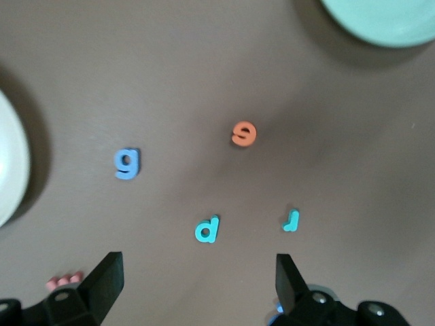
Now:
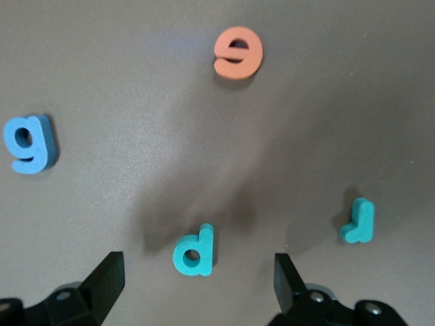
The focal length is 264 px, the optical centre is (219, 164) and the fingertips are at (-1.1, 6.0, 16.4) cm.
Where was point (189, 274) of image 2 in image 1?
[203, 241]
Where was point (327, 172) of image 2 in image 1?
[279, 194]
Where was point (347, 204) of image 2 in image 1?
[287, 211]
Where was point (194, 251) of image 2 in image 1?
[207, 229]
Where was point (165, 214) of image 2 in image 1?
[194, 208]
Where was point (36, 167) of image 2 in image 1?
[128, 176]
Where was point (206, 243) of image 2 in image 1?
[214, 225]
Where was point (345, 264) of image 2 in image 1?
[282, 242]
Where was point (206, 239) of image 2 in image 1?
[214, 223]
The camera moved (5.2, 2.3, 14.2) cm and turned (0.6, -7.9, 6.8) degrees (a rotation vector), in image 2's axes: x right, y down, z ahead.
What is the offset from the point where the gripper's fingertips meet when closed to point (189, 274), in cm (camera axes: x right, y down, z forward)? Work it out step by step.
Same point in image 1: (203, 241)
Lens distortion: small
Without the rotation = (203, 241) rotated by (-0.6, 7.9, -6.8) degrees = (249, 243)
Parallax in x = 249 - 189 = 60 px
Pixels from centre = 249 - 219 = 30 px
Depth = (focal length * move right - pixels from centre * move ahead) / parallax = (264 * 5.2 - 30 * 14.2) / 60 = (1372.8 - 426) / 60 = 946.8 / 60 = 15.8 cm
Right of the camera = (x - centre x) * depth / focal length = (189 - 219) * 15.8 / 264 = -1.8 cm
Down from the camera = (y - centre y) * depth / focal length = (274 - 164) * 15.8 / 264 = 6.6 cm
Offset = (right, down, depth) - fingertips = (-1.8, 6.6, 15.8) - (-1.1, 6.0, 16.4) = (-0.7, 0.6, -0.6) cm
Would the fingertips close on that exact spot? yes
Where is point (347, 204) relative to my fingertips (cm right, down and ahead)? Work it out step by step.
Same point in image 1: (287, 211)
Lens distortion: small, but the parallax is too slight for a reliable depth
Depth by eye: about 15.8 cm
Right of the camera = (x - centre x) * depth / focal length = (347 - 219) * 15.8 / 264 = 7.7 cm
Down from the camera = (y - centre y) * depth / focal length = (204 - 164) * 15.8 / 264 = 2.4 cm
Offset = (right, down, depth) - fingertips = (7.7, 2.4, 15.8) - (-1.1, 6.0, 16.4) = (8.8, -3.6, -0.6) cm
Would the fingertips close on that exact spot? no
